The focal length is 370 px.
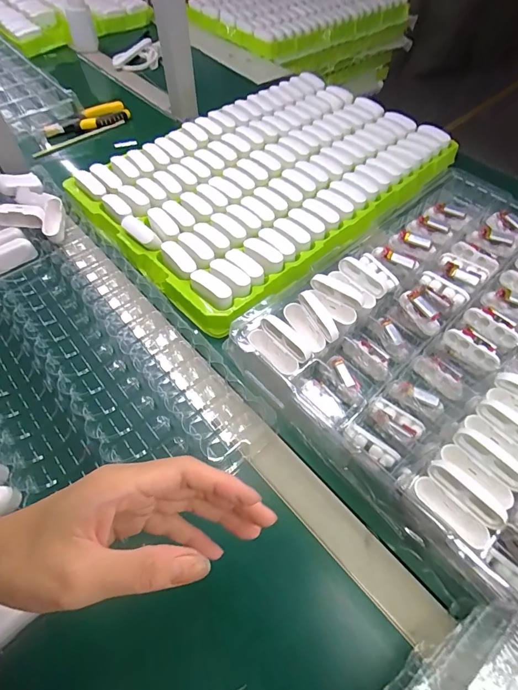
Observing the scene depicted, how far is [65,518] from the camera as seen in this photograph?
0.607 ft

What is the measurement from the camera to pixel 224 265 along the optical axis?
0.49m

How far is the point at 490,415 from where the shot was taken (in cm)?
35.1

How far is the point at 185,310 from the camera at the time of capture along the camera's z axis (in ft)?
1.59

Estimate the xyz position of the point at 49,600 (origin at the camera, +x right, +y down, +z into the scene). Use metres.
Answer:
(-0.096, 0.118, 0.170)

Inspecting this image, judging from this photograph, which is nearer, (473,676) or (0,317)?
(473,676)

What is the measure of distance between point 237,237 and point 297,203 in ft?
0.38

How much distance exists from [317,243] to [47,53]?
94.9 centimetres

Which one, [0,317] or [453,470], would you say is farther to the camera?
[0,317]

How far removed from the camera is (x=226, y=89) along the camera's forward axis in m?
0.93

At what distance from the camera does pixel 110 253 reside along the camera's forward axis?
524 mm

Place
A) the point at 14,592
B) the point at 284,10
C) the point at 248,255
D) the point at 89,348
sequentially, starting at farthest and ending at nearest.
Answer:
1. the point at 284,10
2. the point at 248,255
3. the point at 89,348
4. the point at 14,592

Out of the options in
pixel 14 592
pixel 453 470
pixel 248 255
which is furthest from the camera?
pixel 248 255

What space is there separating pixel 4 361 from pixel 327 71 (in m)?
1.10

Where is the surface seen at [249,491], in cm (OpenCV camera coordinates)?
(-0.5, 8.4, 21.1)

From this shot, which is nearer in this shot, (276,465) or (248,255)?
(276,465)

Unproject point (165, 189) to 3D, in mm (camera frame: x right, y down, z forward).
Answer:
(-149, -248, 585)

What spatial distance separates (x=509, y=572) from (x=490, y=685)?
13.0 cm

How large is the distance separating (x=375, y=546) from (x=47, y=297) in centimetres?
48.6

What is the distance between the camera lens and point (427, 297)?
44.8 cm

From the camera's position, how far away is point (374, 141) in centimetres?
64.5

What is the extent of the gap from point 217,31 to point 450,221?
0.84 m

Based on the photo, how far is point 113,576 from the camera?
178mm
